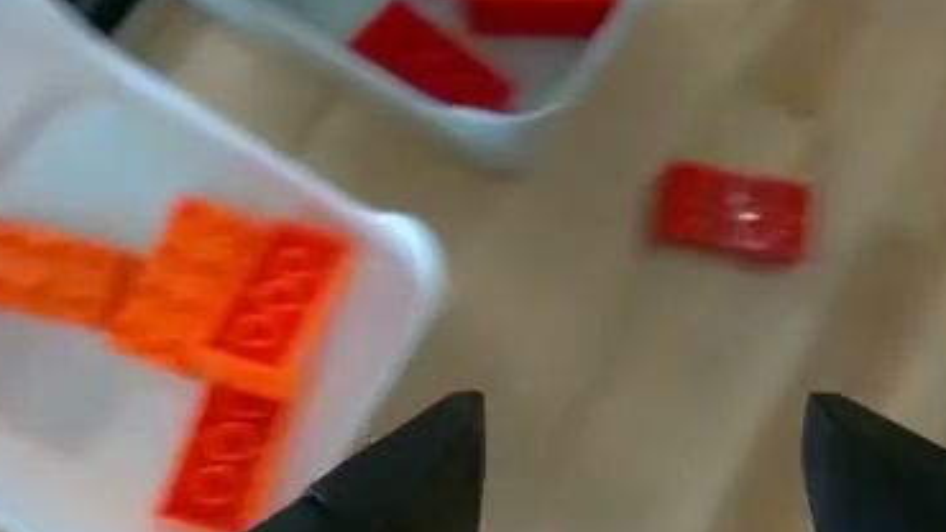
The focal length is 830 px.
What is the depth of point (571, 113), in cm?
35.2
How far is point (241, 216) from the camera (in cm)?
31.3
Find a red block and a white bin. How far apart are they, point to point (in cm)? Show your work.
Red block: pixel (724, 211), depth ≈ 33.6 cm
White bin: pixel (49, 134), depth ≈ 32.7 cm
Difference in the image plane ≈ 27.2 cm
Depth difference = 33.6 − 32.7 = 0.9 cm
Straight-line distance = √(difference in the image plane² + depth difference²) = √(27.2² + 0.9²) = 27.2 cm
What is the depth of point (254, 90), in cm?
34.5
